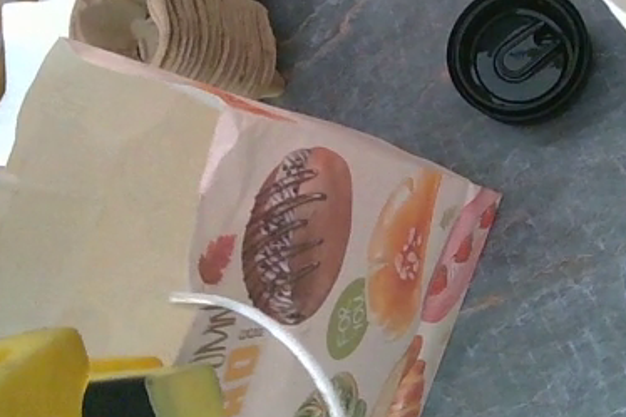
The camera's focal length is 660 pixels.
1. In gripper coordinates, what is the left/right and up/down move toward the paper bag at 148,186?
left: 9 cm, then down: 6 cm
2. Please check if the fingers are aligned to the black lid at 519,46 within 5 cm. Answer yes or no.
no
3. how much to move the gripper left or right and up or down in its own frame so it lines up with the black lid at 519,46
right: 9 cm, then down: 8 cm
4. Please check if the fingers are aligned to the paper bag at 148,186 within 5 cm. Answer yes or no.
no
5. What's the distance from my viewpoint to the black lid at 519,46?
approximately 43 cm
